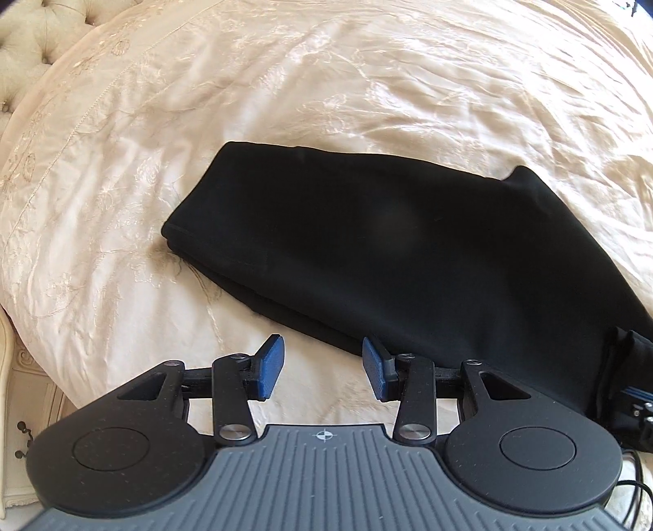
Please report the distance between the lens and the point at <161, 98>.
~36.8 cm
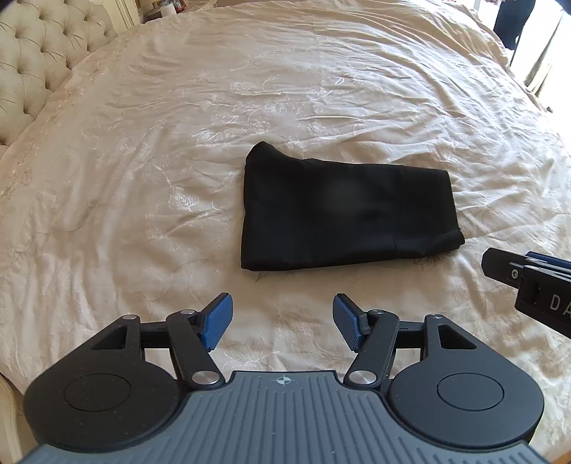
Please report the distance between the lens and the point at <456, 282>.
~30.1 cm
